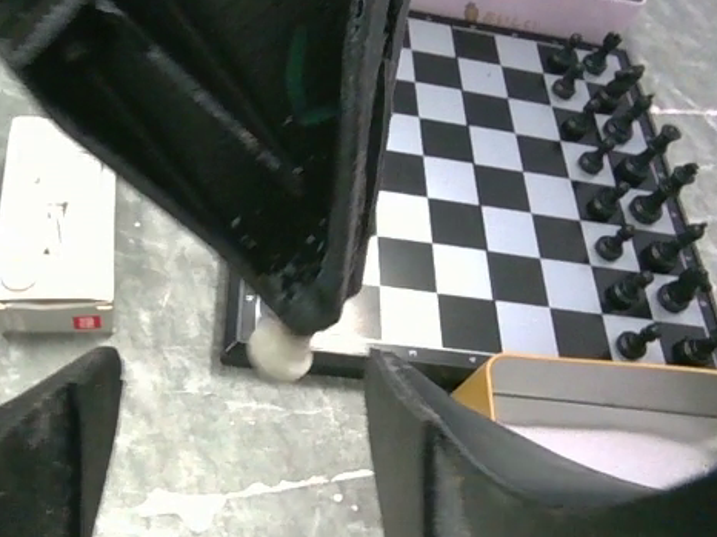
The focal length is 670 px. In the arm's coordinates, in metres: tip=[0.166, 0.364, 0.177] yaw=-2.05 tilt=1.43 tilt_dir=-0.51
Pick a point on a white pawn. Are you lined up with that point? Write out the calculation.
White pawn: pixel (280, 354)
Where the gripper would land, going straight down: (184, 528)
Gap right in the image ≈ 0.008 m
Gap up in the image ≈ 0.002 m
Image right, in the arm's axes = (cos(yaw), sin(yaw)) = (cos(-2.05), sin(-2.05)) = (-0.461, -0.887)
Image up, in the arm's axes = (-sin(yaw), cos(yaw)) = (0.887, -0.461)
Move = gap right × image right + gap up × image up = 0.008 × (-0.461, -0.887) + 0.002 × (0.887, -0.461) = (-0.002, -0.008) m
New position = tip + move = (0.166, 0.364) + (-0.002, -0.008) = (0.164, 0.356) m
Distance to move = √((-0.002)² + (-0.008)²) = 0.008 m
Lined up (within 0.02 m)? 0.008 < 0.02, so yes
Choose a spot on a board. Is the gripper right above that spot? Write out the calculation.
Board: pixel (488, 277)
Where the gripper would land, going straight down: (184, 528)
Gap right in the image ≈ 0.154 m
Gap up in the image ≈ 0.133 m
Image right, in the arm's axes = (cos(yaw), sin(yaw)) = (cos(-2.05), sin(-2.05)) = (-0.461, -0.887)
Image up, in the arm's axes = (-sin(yaw), cos(yaw)) = (0.887, -0.461)
Move = gap right × image right + gap up × image up = 0.154 × (-0.461, -0.887) + 0.133 × (0.887, -0.461) = (0.047, -0.198) m
New position = tip + move = (0.166, 0.364) + (0.047, -0.198) = (0.213, 0.166) m
Distance to move = √(0.047² + (-0.198)²) = 0.204 m
Lined up (within 0.02 m)? 0.204 ≥ 0.02, so no
